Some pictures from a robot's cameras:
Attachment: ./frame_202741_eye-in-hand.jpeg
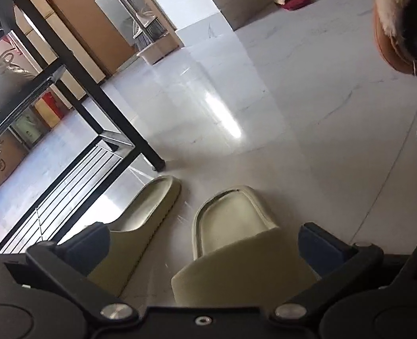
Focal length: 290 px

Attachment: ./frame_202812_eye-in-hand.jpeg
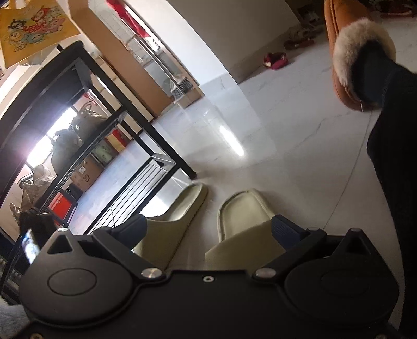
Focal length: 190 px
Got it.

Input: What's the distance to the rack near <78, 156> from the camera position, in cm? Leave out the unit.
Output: 36.8
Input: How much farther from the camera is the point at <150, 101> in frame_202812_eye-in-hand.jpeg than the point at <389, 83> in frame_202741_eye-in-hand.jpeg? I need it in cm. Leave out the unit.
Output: 218.0
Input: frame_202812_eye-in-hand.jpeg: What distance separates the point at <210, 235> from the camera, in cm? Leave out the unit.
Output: 30.3
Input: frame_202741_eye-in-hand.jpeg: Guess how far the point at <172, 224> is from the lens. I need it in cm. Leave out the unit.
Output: 36.2
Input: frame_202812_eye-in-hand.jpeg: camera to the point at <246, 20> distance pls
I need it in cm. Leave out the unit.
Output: 89.8
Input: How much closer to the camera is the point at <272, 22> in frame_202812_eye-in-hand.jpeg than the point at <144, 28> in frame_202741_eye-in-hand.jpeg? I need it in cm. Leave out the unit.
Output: 36.6
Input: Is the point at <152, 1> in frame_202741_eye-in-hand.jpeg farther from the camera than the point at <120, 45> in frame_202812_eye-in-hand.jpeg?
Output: no
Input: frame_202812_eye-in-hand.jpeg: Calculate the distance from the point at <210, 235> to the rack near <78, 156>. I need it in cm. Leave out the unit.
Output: 33.4
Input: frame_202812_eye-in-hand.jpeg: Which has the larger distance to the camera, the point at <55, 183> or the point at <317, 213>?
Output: point at <55, 183>
